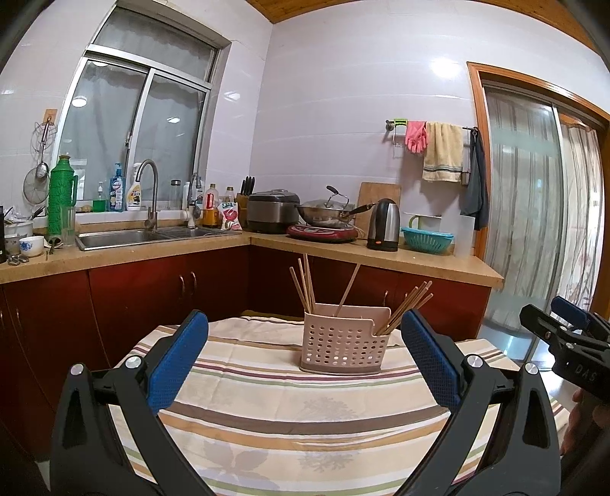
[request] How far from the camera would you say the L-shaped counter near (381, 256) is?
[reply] 882 millimeters
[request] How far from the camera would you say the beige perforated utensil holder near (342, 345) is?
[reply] 441 millimeters
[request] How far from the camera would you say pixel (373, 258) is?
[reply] 849 millimeters
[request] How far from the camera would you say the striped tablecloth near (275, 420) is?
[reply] 314 millimeters
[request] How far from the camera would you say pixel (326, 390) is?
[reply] 400 millimeters
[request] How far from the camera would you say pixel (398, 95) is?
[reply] 1209 millimeters
